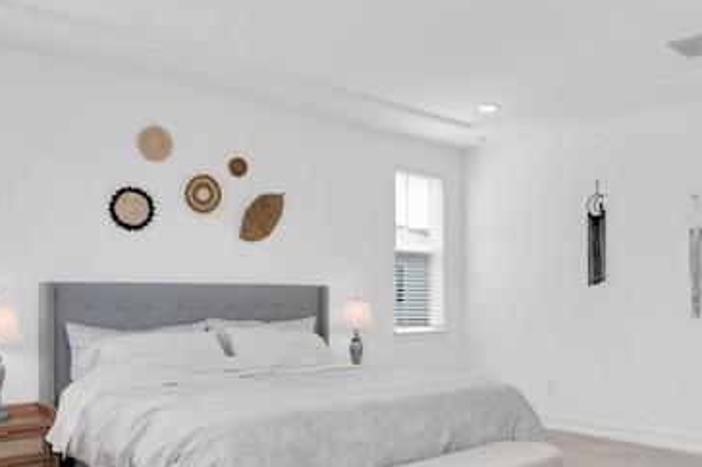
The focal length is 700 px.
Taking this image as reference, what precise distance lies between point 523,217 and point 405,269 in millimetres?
1168

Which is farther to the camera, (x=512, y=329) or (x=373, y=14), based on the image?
(x=512, y=329)

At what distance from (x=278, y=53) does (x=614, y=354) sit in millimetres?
3424

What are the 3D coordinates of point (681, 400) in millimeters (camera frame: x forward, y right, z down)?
(4949, 2468, 1239)

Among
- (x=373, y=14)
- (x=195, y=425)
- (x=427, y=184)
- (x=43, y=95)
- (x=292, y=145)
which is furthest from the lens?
(x=427, y=184)

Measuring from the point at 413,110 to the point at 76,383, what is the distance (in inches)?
120

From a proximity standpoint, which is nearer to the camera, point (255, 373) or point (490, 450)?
point (490, 450)

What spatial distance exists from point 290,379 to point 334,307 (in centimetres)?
175

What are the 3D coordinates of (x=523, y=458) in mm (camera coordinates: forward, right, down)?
(3112, 796, 1036)

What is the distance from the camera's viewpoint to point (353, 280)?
5912 mm

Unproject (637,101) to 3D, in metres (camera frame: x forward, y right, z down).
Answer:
(5.03, 2.08, -0.96)

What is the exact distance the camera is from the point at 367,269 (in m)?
6.02

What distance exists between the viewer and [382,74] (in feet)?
15.4

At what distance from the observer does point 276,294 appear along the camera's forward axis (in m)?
5.30

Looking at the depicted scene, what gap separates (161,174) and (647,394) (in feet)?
12.8

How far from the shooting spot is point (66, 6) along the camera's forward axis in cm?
382

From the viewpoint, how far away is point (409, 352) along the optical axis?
20.6 feet

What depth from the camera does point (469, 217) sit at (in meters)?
6.77

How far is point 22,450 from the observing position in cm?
383

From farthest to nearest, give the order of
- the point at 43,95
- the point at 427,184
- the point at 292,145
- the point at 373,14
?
the point at 427,184 > the point at 292,145 > the point at 43,95 > the point at 373,14

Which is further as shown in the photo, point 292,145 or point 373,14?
point 292,145

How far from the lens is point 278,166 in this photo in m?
5.52

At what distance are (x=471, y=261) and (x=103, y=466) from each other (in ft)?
13.6
